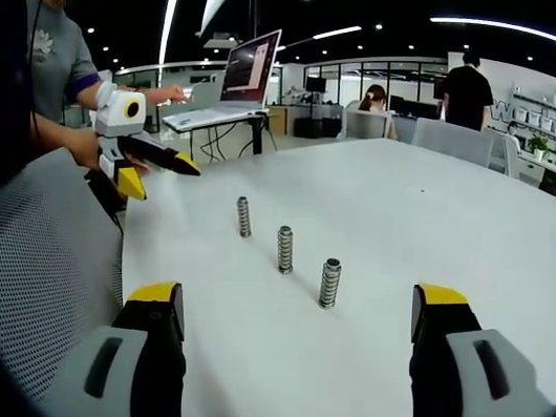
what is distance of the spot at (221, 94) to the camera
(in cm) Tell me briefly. Roughly 77.5 centimeters from the viewpoint.
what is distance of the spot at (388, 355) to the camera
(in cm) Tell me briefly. Roughly 14.4 centimeters from the viewpoint.
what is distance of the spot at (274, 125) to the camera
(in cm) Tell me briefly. Roughly 547.0 centimeters from the viewpoint.
